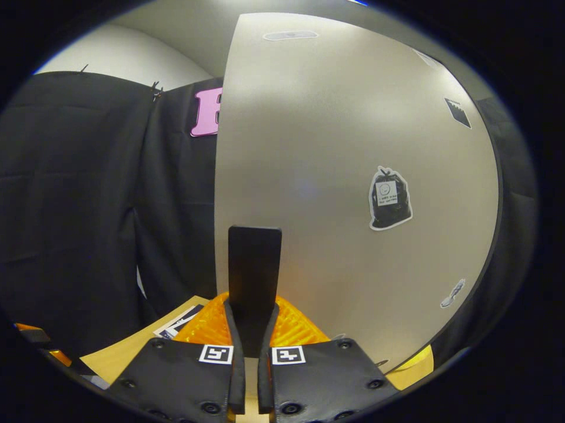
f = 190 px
Note to self: check how much farther the spot at x=150, y=127 is from the camera than the spot at x=233, y=155.
[1] 14.7 in
[2] 7.2 in
[3] 61.5 in
[4] 30.1 in
[1] 14.7 in
Relative to the camera, is the spot at x=105, y=168 farther off than the spot at x=116, y=220?
[1] No
[2] Yes
[1] No
Let me know the depth of the spot at x=281, y=178.
[1] 5.5 in
[2] 3.4 in
[1] 5.5 in
Does the camera see the spot at x=323, y=268 at a greater distance than the spot at x=140, y=127?
[1] No
[2] Yes
[1] No
How far apart are the spot at x=233, y=155 and the spot at x=323, y=268 in real space, point to point?
[1] 3.0 in
[2] 5.0 in
[2] 5.0 in
How far would I have to move to get from the spot at x=140, y=127 to the spot at x=105, y=168 in a straight line?
[1] 3.7 in
[2] 5.9 in
[3] 14.5 in
[4] 9.2 in
[4] 9.2 in
